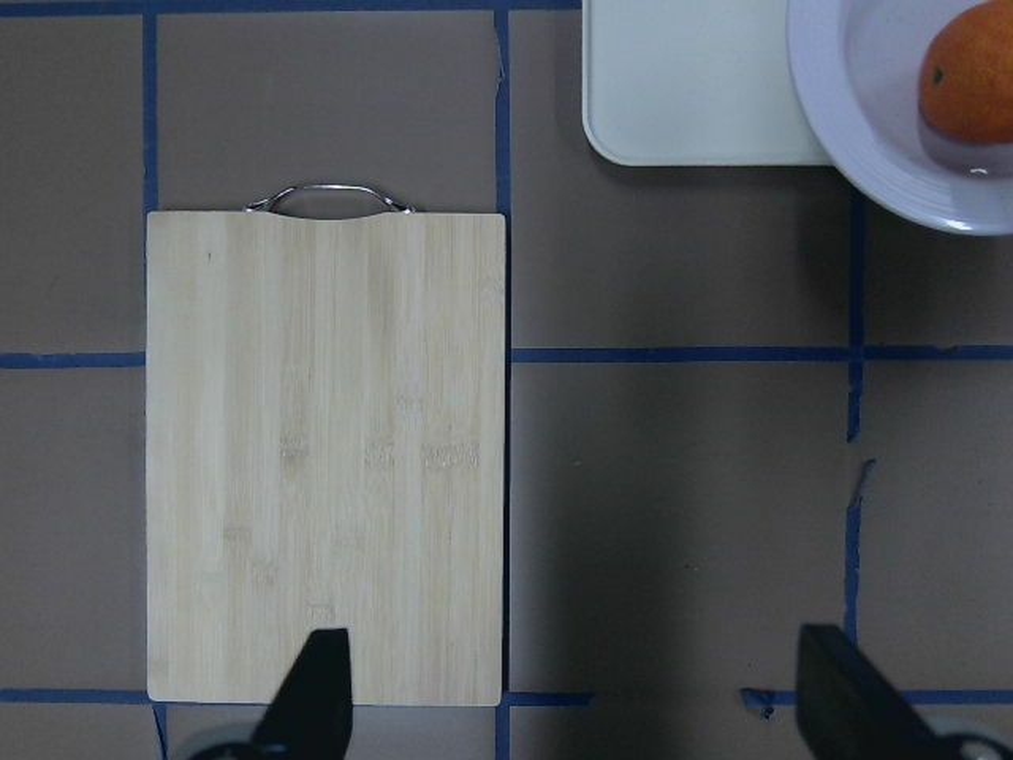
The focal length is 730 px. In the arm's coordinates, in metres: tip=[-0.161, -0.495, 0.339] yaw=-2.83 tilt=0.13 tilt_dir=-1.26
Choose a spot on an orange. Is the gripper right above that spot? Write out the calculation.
Orange: at (966, 79)
Where the gripper would land: (534, 474)
Error right in the image: about 0.247 m
Error up in the image: about 0.226 m
Image right, in the arm's axes = (cos(yaw), sin(yaw)) = (cos(-2.83), sin(-2.83)) = (-0.952, -0.307)
Image up, in the arm's axes = (-sin(yaw), cos(yaw)) = (0.307, -0.952)
Move = error right * image right + error up * image up = 0.247 * (-0.952, -0.307) + 0.226 * (0.307, -0.952) = (-0.166, -0.291) m
Goal = tip + move = (-0.161, -0.495) + (-0.166, -0.291) = (-0.327, -0.786) m
Distance to move = sqrt((-0.166)^2 + (-0.291)^2) = 0.335 m
Lined up (within 0.02 m)? 0.335 >= 0.02, so no
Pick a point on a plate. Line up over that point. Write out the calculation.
Plate: at (857, 51)
Where the gripper would land: (534, 474)
Error right in the image: about 0.207 m
Error up in the image: about 0.264 m
Image right, in the arm's axes = (cos(yaw), sin(yaw)) = (cos(-2.83), sin(-2.83)) = (-0.952, -0.307)
Image up, in the arm's axes = (-sin(yaw), cos(yaw)) = (0.307, -0.952)
Move = error right * image right + error up * image up = 0.207 * (-0.952, -0.307) + 0.264 * (0.307, -0.952) = (-0.116, -0.315) m
Goal = tip + move = (-0.161, -0.495) + (-0.116, -0.315) = (-0.277, -0.810) m
Distance to move = sqrt((-0.116)^2 + (-0.315)^2) = 0.336 m
Lined up to begin with (within 0.02 m)? 0.336 >= 0.02, so no
